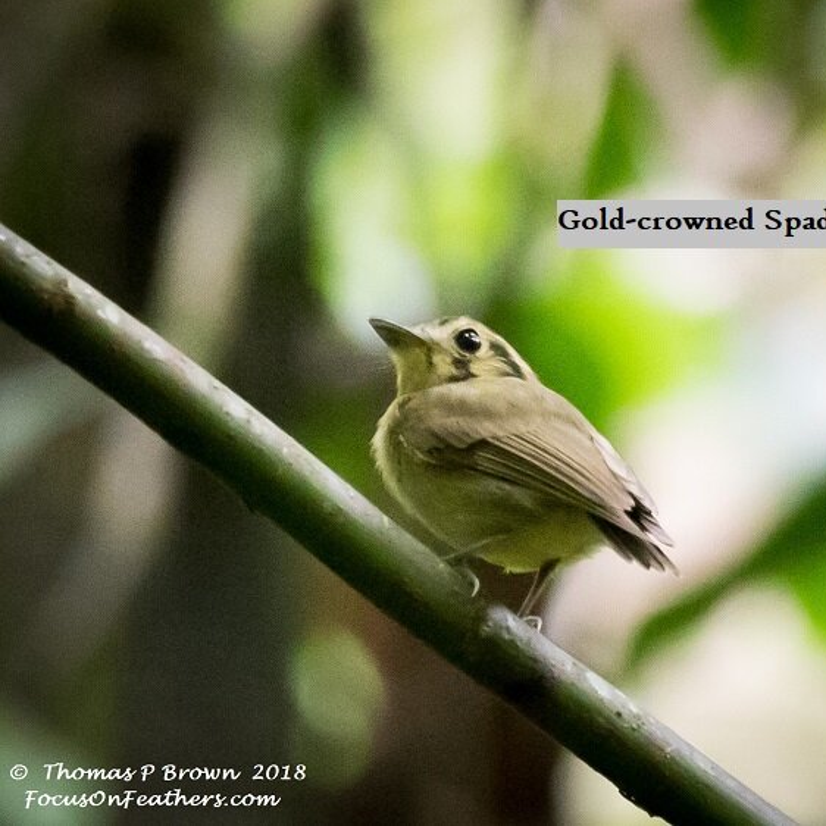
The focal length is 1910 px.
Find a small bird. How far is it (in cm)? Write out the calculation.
Location: (503, 459)
Endpoints: (371, 324), (676, 570)
Size in pixels = √((676 − 371)² + (570 − 324)²) = 392 px
True size ≈ 7.5 cm
Distance = focal length × true size ÷ size in pixels = 1910 × 7.5 ÷ 392 = 36.5 cm
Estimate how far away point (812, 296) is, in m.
0.413
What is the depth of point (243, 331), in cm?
41.0
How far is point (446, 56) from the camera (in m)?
0.440
